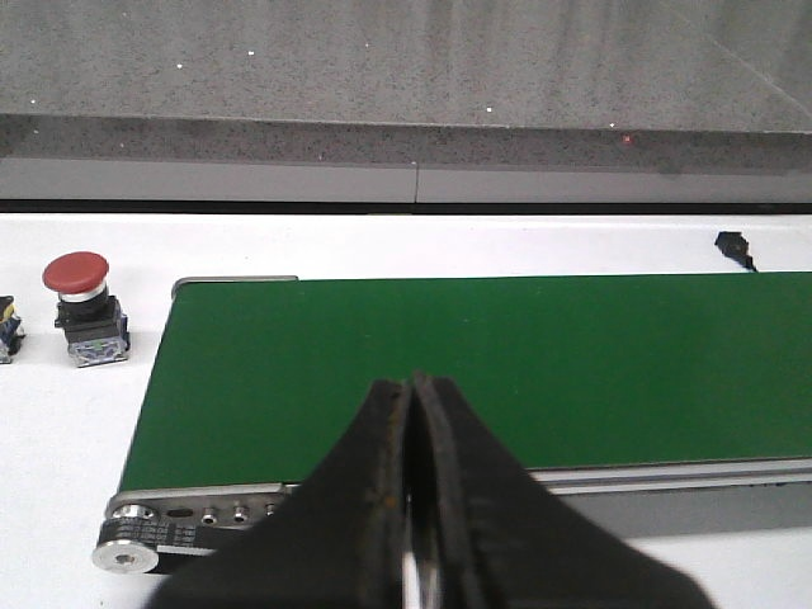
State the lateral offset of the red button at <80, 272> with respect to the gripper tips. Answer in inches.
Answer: Left by 8.0 inches.
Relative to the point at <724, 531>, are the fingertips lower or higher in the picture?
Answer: Higher.
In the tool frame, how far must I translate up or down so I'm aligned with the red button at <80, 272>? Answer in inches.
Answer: Down by 2.6 inches.
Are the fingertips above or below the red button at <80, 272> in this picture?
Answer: Below.
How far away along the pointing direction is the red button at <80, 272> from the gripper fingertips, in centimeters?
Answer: Around 28.4 centimeters.
